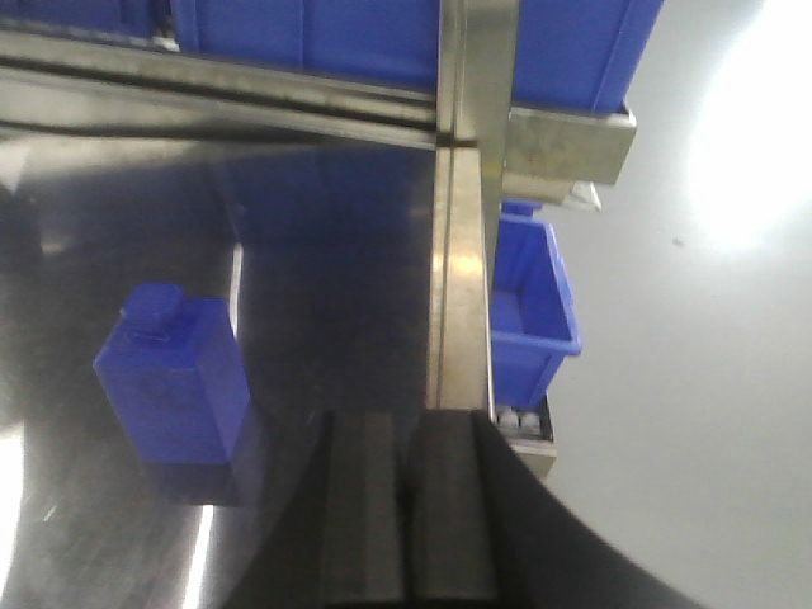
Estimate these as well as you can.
[request] the blue block at (168, 367), width
A rough figure will do.
[reply] 0.07 m
[request] How wide must the gripper open to fit around the small round stub at (150, 310)? A rough figure will do.
[reply] 0.02 m
[request] Tell me how far into the scene the blue block at (168, 367) sits, measured from the camera. A rough figure will do.
[reply] 0.26 m
